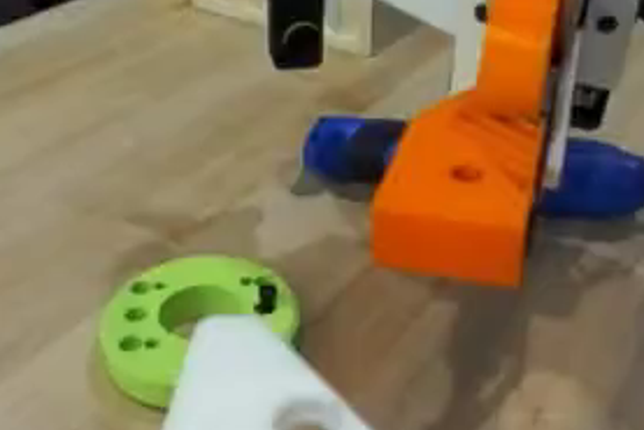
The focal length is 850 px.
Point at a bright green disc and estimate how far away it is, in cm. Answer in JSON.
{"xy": [196, 287], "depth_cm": 40.1}
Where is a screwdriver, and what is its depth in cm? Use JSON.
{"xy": [610, 182], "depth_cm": 47.4}
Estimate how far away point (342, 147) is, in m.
0.500
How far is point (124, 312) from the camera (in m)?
0.382
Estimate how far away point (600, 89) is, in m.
0.336
